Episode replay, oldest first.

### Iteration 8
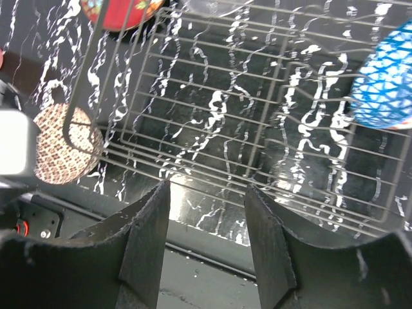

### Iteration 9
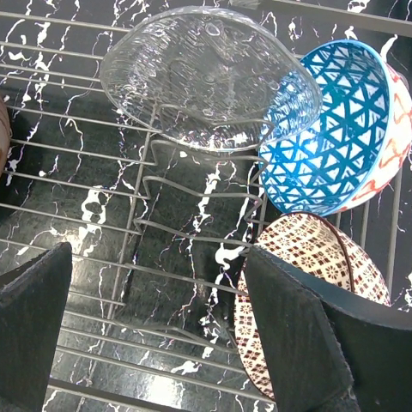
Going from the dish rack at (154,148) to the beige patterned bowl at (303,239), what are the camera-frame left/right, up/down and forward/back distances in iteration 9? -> 10.8 centimeters right / 8.0 centimeters down / 8.2 centimeters back
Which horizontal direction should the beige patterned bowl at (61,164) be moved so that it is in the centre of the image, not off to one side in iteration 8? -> right
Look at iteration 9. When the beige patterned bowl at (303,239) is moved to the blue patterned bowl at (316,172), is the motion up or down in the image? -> up
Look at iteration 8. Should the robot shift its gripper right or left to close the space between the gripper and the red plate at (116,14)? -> left
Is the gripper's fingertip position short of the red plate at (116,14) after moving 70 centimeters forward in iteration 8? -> no
